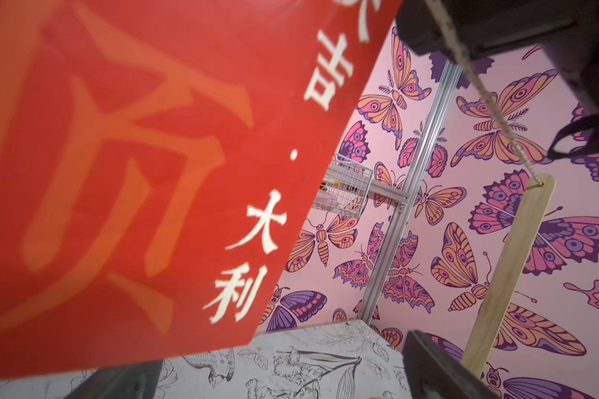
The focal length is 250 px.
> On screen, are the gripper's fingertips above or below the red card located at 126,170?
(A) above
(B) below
B
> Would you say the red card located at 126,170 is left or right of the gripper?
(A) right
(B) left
B
